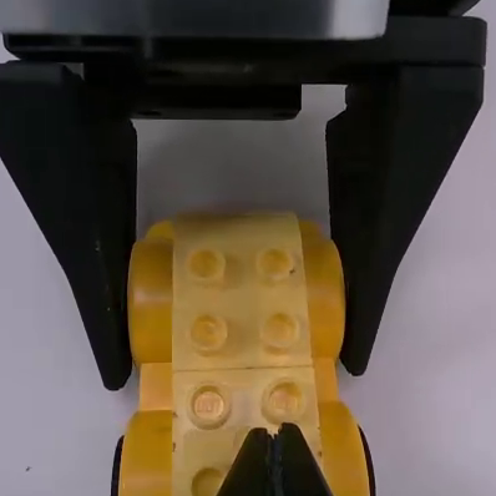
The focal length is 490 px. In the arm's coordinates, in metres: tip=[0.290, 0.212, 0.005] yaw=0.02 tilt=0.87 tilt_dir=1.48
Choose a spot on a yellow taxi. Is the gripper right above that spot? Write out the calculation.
Yellow taxi: pixel (241, 293)
Spot straight below the gripper: (257, 463)
Offset right in the picture ≈ -0.007 m
Offset up in the picture ≈ 0.035 m
Picture right, in the arm's axes = (cos(yaw), sin(yaw)) = (cos(0.02), sin(0.02)) = (1.000, 0.020)
Picture up, in the arm's axes = (-sin(yaw), cos(yaw)) = (-0.020, 1.000)
Move = offset right · picture right + offset up · picture up = -0.007 · (1.000, 0.020) + 0.035 · (-0.020, 1.000) = (-0.008, 0.035) m
New position = tip + move = (0.290, 0.212) + (-0.008, 0.035) = (0.282, 0.247) m
Length of the move = √((-0.008)² + 0.035²) = 0.036 m
Lined up (within 0.02 m)? 0.036 ≥ 0.02, so no
